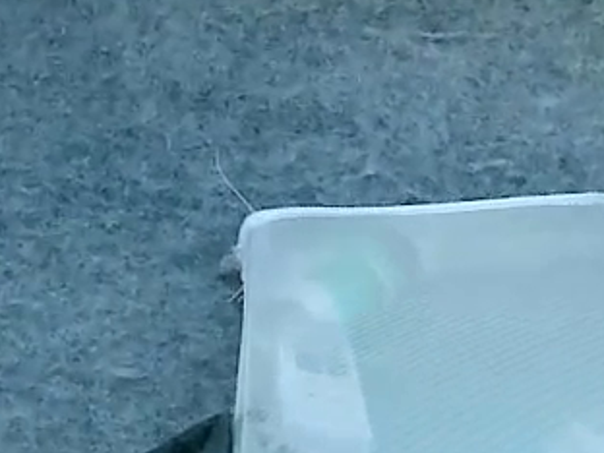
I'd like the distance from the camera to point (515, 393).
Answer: Approximately 24.1 centimetres
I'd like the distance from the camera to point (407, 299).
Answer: Approximately 25.7 centimetres
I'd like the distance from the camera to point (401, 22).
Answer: Approximately 29.2 centimetres
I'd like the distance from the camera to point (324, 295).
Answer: Approximately 25.7 centimetres
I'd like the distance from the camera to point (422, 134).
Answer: Approximately 28.9 centimetres
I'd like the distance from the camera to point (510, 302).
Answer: Approximately 25.7 centimetres
